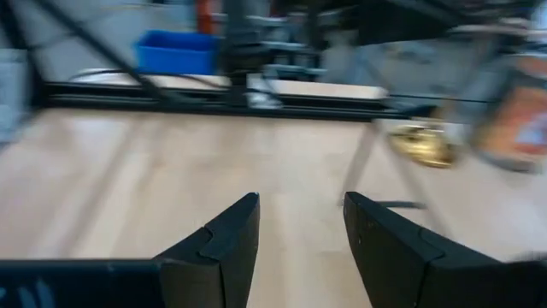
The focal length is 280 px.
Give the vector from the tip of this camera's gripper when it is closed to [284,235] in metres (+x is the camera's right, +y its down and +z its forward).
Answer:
(-0.001, 0.085, 0.249)

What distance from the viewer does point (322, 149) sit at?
516 mm

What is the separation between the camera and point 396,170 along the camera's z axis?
48.8 cm

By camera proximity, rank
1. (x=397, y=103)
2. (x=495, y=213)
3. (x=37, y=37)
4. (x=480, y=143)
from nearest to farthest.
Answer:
(x=495, y=213) → (x=480, y=143) → (x=37, y=37) → (x=397, y=103)

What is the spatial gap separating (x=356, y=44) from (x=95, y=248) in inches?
14.22

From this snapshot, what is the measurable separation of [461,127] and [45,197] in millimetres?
537

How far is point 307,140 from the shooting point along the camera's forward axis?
531 mm

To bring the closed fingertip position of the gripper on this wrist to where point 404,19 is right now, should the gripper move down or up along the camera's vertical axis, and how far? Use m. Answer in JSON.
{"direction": "up", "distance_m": 0.134}

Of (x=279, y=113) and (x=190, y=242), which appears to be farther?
(x=279, y=113)

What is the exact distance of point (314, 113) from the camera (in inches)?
23.11

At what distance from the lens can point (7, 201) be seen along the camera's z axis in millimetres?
357

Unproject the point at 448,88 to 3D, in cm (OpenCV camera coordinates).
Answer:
(186.3, -73.7, 297.5)

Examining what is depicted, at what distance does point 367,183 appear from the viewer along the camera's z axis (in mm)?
453

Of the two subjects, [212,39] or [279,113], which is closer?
[279,113]

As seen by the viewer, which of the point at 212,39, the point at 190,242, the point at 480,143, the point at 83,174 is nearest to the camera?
the point at 190,242

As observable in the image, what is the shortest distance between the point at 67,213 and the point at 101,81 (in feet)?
1.196

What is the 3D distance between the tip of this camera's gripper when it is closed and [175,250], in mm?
58

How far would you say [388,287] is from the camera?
2.87 inches

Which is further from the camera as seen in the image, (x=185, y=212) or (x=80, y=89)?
(x=80, y=89)

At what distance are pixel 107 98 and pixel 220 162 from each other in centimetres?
29.1

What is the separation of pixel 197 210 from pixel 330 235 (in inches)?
7.17

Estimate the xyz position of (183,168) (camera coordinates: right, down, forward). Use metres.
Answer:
(-0.149, 0.019, 0.437)

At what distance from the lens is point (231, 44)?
1.559 feet

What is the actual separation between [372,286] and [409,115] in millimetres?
609

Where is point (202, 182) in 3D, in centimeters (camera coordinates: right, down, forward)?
(-11.3, 4.0, 41.8)

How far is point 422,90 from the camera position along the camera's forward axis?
2.954m

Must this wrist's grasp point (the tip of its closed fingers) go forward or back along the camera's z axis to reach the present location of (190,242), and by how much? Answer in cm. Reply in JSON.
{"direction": "back", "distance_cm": 4.4}
